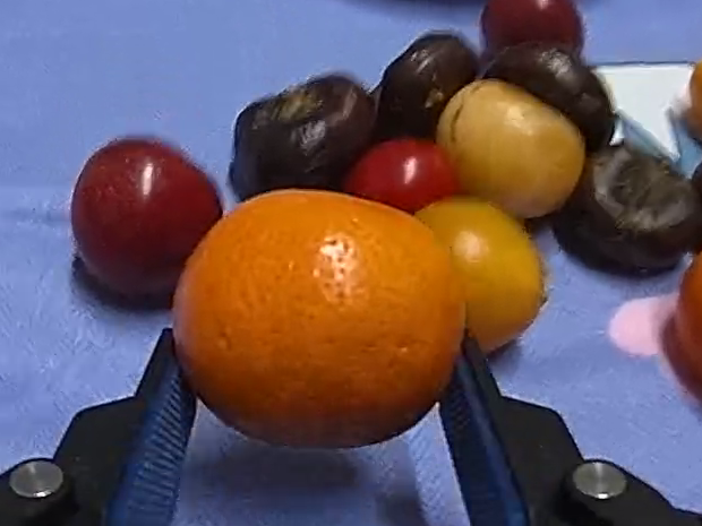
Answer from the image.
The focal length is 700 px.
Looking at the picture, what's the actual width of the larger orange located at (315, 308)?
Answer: Approx. 44 millimetres
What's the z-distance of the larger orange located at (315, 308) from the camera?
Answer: Approx. 96 millimetres
